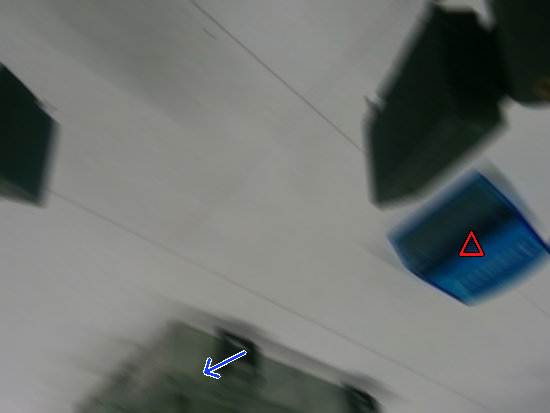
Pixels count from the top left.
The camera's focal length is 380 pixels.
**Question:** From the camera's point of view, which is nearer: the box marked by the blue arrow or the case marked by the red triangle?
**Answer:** the case

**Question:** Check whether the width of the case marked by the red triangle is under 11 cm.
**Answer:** yes

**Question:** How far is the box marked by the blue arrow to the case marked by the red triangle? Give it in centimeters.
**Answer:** 14.2 cm

